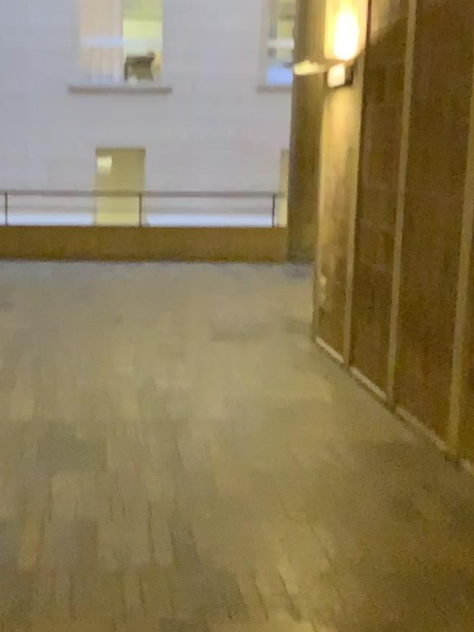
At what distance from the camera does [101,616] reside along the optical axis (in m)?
3.96

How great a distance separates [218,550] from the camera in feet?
15.3

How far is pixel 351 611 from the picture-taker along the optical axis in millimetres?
4116

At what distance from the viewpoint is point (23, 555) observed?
4494mm
